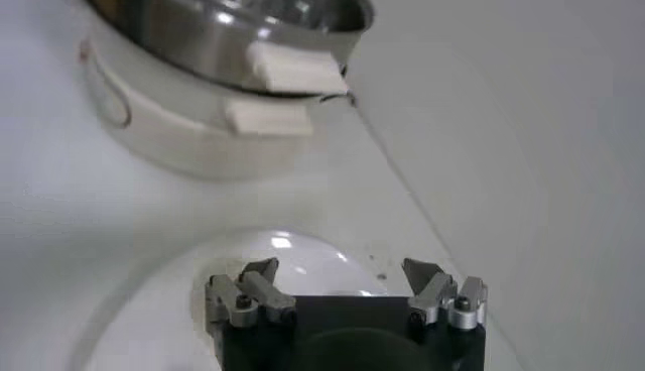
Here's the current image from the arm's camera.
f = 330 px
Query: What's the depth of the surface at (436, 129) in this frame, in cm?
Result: ~52.3 centimetres
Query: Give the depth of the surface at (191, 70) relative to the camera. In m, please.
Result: ~0.282 metres
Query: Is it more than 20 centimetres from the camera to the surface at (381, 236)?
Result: yep
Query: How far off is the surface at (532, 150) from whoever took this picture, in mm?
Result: ~413 millimetres
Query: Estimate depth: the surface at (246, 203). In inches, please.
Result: ~15.9 inches
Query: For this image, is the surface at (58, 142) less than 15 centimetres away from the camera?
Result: nope
